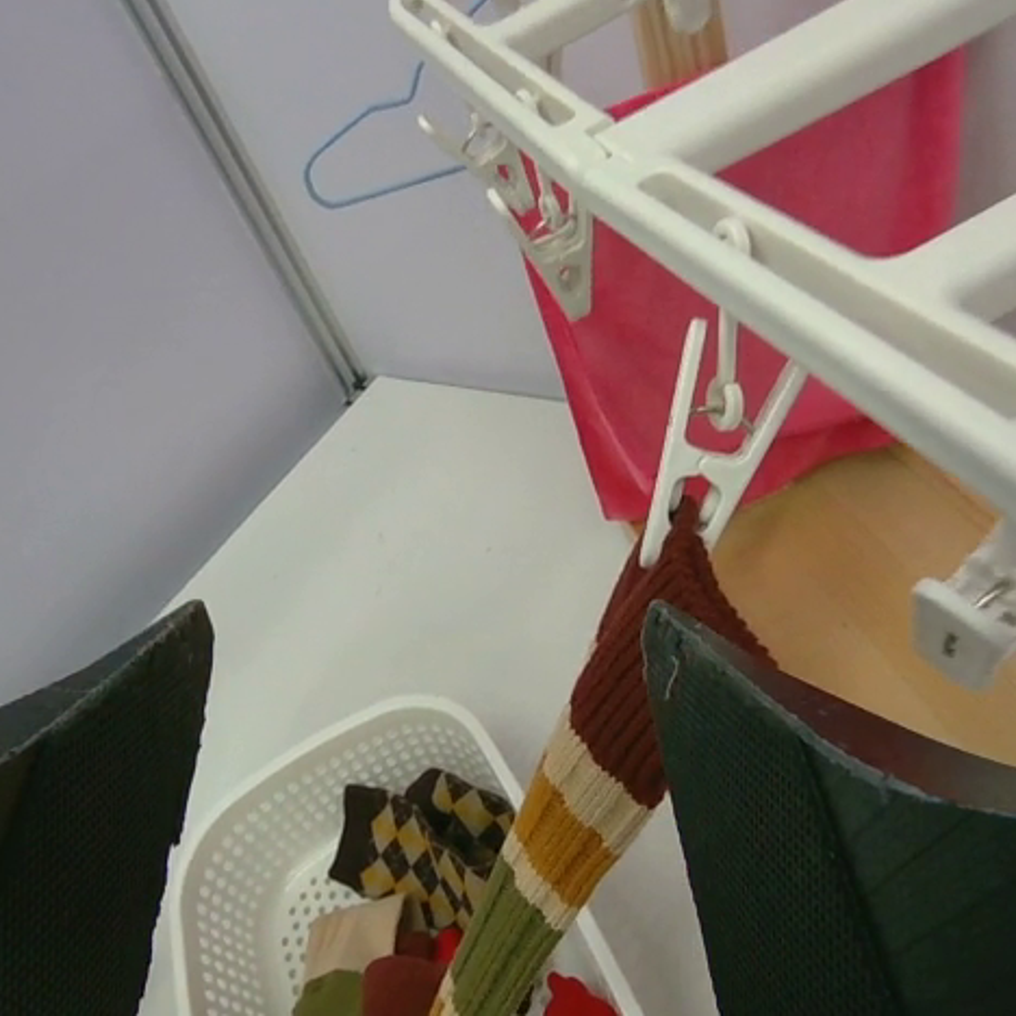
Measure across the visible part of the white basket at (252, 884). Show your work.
Actual size ≈ 24.0 cm
Edges: (178, 977), (467, 714)
Apparent size = √((467 − 178)² + (977 − 714)²) = 391 px
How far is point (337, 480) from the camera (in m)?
0.969
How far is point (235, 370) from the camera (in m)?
1.024
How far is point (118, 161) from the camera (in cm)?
86.4
